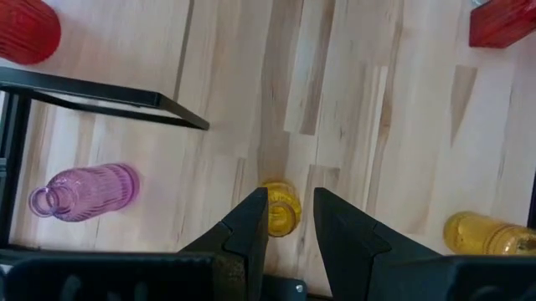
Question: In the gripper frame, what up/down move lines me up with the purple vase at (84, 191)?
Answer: Down 84 mm

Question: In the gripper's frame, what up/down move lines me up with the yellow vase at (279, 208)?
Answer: Down 93 mm

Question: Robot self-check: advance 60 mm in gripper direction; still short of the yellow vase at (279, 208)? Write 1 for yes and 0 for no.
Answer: 1

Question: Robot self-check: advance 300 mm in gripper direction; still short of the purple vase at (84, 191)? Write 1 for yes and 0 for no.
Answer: 0

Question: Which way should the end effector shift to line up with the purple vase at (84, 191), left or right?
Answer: Left

